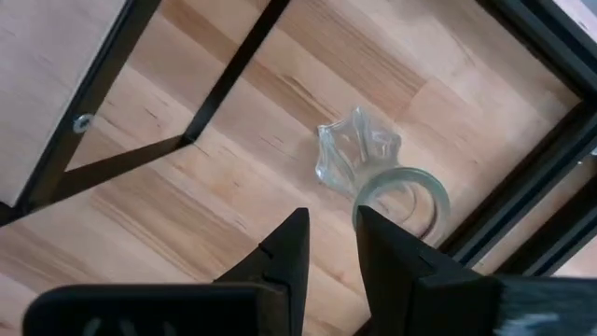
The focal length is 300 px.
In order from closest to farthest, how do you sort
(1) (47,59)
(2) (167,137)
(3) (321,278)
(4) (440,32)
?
(1) (47,59) < (4) (440,32) < (2) (167,137) < (3) (321,278)

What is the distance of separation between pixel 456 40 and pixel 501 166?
0.10 m

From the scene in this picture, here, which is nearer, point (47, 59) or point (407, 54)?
point (47, 59)

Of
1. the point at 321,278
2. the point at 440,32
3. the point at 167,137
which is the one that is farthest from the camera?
the point at 321,278

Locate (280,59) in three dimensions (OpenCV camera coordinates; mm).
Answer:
(-18, -79, 220)

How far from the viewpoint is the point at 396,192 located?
24.4 cm

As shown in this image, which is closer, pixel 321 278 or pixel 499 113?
pixel 499 113

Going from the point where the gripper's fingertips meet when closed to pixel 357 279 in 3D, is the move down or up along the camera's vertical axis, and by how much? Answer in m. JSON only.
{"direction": "down", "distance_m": 0.080}

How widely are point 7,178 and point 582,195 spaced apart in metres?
0.34

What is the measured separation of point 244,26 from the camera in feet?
0.70

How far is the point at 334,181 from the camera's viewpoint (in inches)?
9.54

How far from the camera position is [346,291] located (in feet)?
0.88

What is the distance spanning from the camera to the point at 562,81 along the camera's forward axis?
221 mm

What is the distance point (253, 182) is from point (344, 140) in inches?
3.15

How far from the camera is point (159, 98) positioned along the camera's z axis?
228mm

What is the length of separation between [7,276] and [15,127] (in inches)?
10.95

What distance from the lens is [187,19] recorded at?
214 millimetres

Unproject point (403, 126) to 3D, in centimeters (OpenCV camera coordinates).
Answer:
(7.6, -3.2, 23.1)

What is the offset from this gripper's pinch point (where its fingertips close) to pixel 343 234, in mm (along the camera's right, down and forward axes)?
(22, 38, 146)

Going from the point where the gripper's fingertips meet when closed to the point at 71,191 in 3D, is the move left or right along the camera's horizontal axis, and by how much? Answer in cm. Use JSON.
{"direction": "left", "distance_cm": 9.7}

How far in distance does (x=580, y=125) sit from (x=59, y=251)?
42.8 cm

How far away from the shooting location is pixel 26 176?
0.297 ft

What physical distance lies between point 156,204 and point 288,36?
0.558 ft

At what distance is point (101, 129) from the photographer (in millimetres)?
234

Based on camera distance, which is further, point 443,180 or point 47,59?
point 443,180

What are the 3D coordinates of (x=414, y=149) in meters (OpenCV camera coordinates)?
(0.086, -0.015, 0.235)

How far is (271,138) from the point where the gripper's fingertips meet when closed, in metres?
0.14
